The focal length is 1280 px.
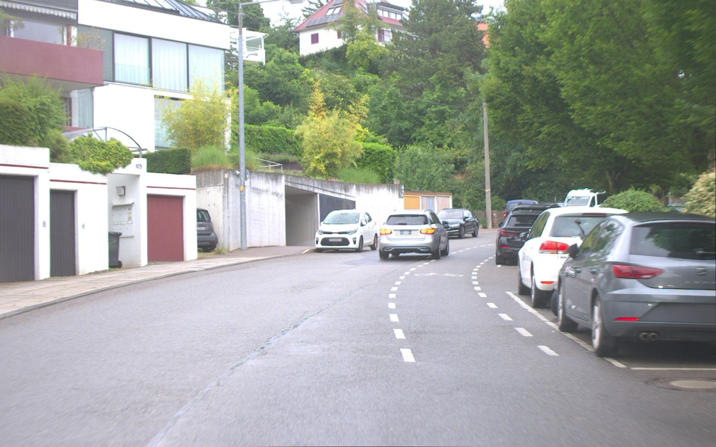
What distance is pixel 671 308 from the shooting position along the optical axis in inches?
468

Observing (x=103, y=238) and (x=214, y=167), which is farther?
(x=214, y=167)

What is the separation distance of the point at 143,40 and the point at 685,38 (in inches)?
2035

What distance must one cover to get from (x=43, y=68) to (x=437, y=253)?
14217mm

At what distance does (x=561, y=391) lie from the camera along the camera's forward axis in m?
10.7

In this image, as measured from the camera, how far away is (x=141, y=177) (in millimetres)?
35003

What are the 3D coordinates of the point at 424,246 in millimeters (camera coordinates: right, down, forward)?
(1950, 762, 36150)

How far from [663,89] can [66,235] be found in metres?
15.8

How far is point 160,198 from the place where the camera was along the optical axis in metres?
39.0

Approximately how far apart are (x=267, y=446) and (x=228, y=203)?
36.4 m

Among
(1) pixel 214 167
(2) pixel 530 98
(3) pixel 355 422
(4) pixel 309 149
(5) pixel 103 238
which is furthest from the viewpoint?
(4) pixel 309 149

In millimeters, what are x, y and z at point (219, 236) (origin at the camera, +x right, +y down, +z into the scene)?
(-4607, 588, 43189)

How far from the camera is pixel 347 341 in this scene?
14.0 metres

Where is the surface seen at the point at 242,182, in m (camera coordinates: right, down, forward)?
(-3.89, -1.25, 43.97)

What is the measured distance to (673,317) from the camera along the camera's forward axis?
11888 millimetres

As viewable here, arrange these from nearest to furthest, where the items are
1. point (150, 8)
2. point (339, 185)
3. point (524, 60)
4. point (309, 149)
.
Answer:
point (524, 60)
point (339, 185)
point (150, 8)
point (309, 149)

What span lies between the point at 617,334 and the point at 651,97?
937cm

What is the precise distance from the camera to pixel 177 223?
39463 mm

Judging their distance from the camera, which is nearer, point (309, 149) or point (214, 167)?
point (214, 167)

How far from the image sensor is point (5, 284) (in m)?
24.0

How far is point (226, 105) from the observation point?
157 feet

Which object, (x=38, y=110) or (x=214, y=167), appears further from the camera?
(x=214, y=167)

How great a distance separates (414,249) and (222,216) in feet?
33.2
